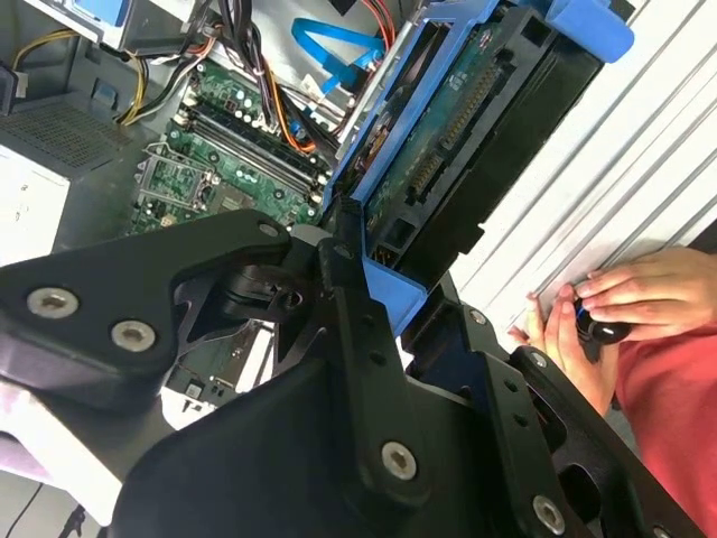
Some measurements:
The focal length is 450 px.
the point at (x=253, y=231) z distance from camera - 109 mm
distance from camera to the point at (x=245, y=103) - 420 mm
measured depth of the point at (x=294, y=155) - 440 mm
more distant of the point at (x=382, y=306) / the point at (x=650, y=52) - The point at (x=650, y=52)
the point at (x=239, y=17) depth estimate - 312 mm
